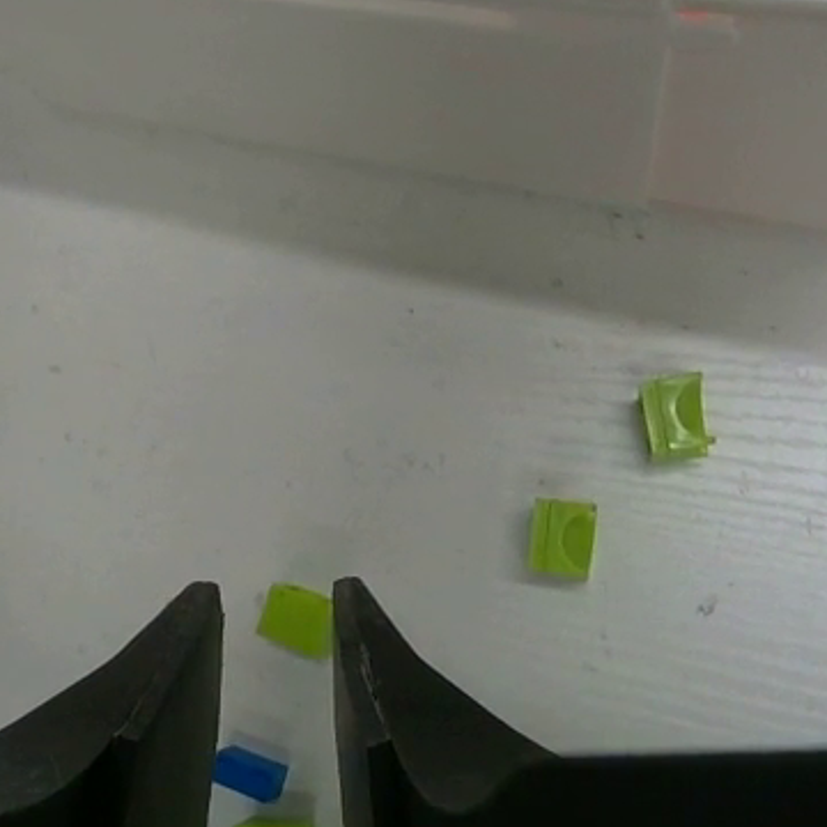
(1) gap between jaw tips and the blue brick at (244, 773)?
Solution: Distance from the fingertips to the blue brick at (244, 773): 0.086m.
